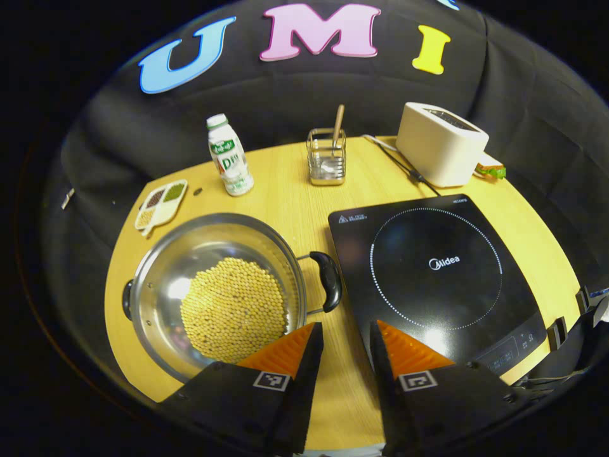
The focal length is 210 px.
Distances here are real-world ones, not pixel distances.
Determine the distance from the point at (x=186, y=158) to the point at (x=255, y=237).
54.4 cm
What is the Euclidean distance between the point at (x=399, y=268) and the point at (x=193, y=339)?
31.2 cm
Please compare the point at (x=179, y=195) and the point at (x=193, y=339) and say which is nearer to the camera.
the point at (x=193, y=339)
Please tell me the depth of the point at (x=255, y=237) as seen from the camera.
28.2 cm
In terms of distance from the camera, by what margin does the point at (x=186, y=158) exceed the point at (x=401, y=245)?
36.1 cm
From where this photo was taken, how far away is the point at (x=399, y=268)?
20.5 cm
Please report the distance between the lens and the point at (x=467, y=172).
30.1 cm
